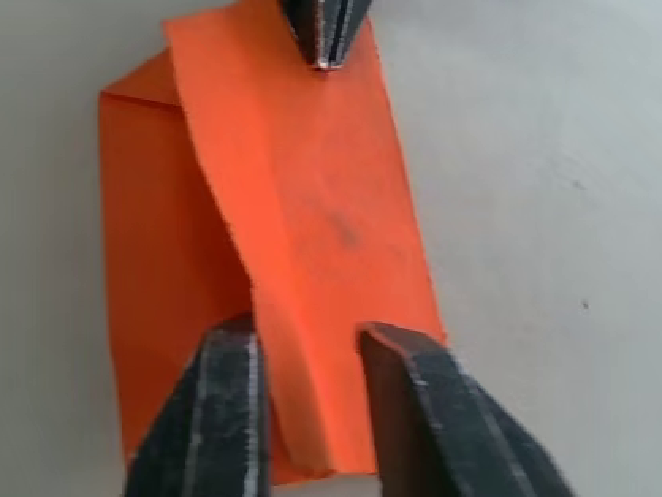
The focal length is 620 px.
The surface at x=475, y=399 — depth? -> Approx. 7.4 cm.
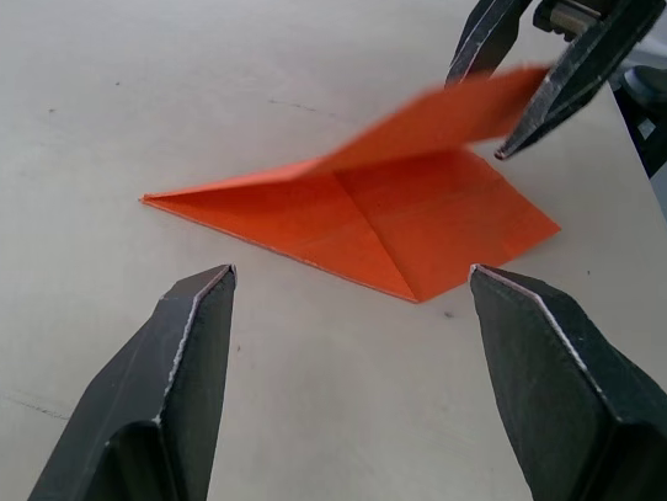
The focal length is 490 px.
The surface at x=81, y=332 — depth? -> Approx. 12.6 cm.
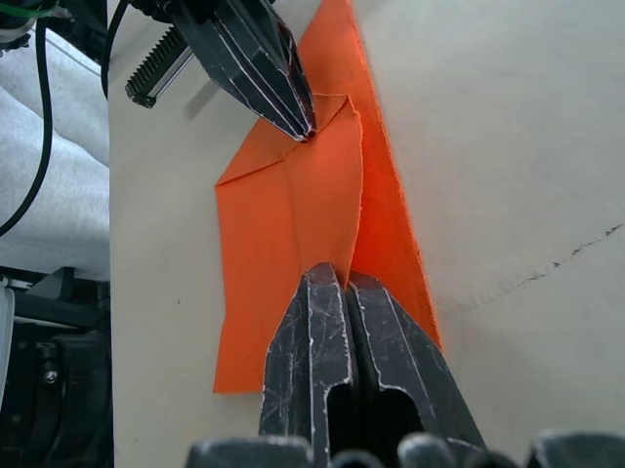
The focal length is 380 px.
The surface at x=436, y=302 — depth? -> Approx. 9.3 cm.
